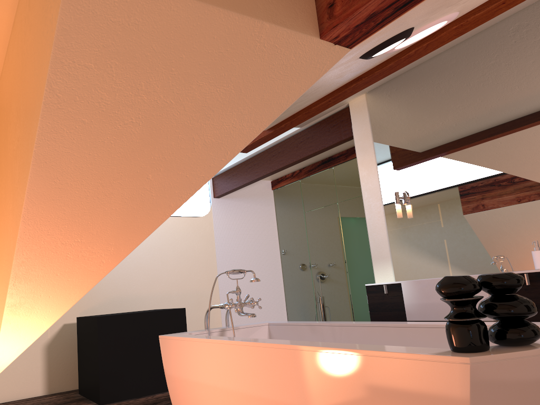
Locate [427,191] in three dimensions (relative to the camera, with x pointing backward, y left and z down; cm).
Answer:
(-358, -121, -23)

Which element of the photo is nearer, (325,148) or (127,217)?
(127,217)

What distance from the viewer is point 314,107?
3122 mm

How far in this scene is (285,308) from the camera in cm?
680

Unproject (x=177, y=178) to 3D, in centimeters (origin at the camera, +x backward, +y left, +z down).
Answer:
(-157, 31, -14)

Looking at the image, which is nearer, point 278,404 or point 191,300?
point 278,404

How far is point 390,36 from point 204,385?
72.0 inches

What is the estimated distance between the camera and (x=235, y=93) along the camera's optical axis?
4.52 ft

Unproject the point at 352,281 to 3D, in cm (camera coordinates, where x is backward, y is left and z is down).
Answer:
(-571, -100, 74)

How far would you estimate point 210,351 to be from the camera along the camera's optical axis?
7.60 ft

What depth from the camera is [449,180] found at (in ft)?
11.2

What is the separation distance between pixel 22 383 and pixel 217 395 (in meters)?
3.50

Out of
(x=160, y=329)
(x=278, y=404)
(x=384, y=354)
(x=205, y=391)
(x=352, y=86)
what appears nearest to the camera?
(x=384, y=354)

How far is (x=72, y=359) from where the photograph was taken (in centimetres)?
510

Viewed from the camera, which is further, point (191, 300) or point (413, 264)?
point (191, 300)

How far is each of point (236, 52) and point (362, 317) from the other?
4.75 metres

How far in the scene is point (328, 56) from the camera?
4.60ft

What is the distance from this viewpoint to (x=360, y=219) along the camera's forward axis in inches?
220

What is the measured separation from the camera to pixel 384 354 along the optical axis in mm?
1407

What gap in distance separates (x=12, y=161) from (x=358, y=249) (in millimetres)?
4468

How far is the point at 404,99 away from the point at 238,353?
263 cm

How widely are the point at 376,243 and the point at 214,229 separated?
9.55ft

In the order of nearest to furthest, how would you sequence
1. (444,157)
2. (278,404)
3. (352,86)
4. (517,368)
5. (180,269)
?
1. (517,368)
2. (278,404)
3. (352,86)
4. (444,157)
5. (180,269)
